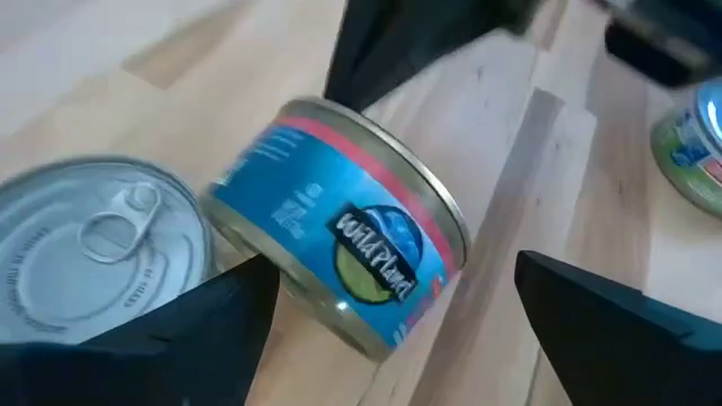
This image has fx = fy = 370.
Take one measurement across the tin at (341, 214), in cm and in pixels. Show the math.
Actual span ≈ 6.8 cm
Edges: (256, 141), (436, 296)
Apparent span = √((436 - 256)² + (296 - 141)²) = 238 px
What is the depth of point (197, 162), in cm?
18.0
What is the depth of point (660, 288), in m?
0.185
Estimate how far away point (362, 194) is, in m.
0.092
